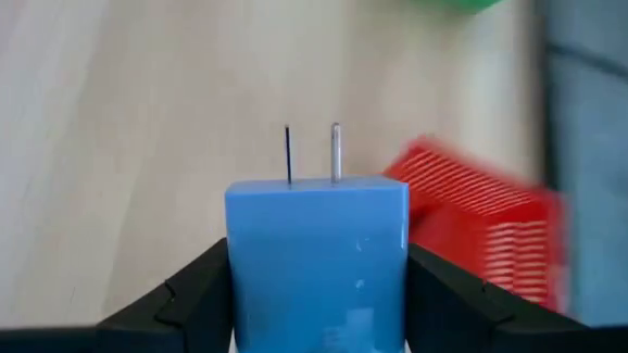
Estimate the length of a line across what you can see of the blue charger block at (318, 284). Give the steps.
Physical size ~ 4.2 cm
Edge pixels: (234, 284), (403, 284)
Apparent size = 403 - 234 = 169 px
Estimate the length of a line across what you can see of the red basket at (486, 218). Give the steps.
Physical size ~ 15.7 cm
Edge pixels: (384, 172), (561, 256)
Apparent size = sqrt((561 - 384)**2 + (256 - 172)**2) = 196 px
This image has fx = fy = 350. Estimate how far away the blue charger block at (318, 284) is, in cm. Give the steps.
Depth = focal length * physical size / apparent size = 350 * 4.2 / 169 = 8.7 cm
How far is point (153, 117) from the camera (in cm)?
25.0
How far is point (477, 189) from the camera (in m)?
0.293
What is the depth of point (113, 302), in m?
0.218
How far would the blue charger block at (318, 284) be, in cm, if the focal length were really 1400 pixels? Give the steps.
Depth = focal length * physical size / apparent size = 1400 * 4.2 / 169 = 34.8 cm
